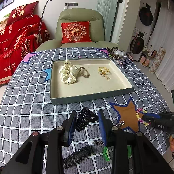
**Depth estimate for the checked tablecloth near column 24, row 107, please. I need it in cm. Roughly is fine.**
20

**Is distance camera to the cream dotted scrunchie near column 68, row 73 smaller than 12 centimeters? (Y/N)**
N.

**what depth is the brown star near column 127, row 115 at
I need it in cm. Roughly is fine.**
23

**Would you say the shallow tray near column 92, row 98 sits under 48 centimeters away from the camera? (Y/N)**
Y.

**Depth estimate for the spot at pixel column 149, row 111, please. I need it in cm. Roughly is fine.**
24

